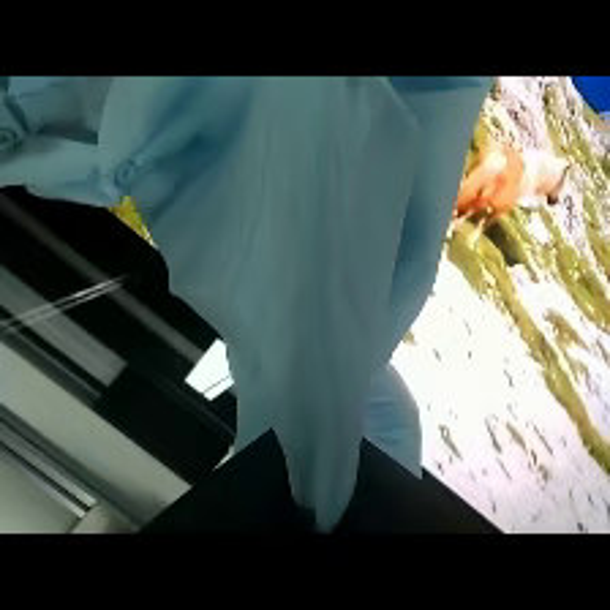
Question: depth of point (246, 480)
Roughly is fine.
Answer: 0.13 m

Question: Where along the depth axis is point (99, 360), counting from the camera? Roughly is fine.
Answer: 0.48 m

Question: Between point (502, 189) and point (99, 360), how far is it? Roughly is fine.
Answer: 0.32 m

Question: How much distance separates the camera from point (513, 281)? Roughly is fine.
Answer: 0.46 m

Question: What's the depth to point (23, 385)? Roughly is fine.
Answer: 0.48 m

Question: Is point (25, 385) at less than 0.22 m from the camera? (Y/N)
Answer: N

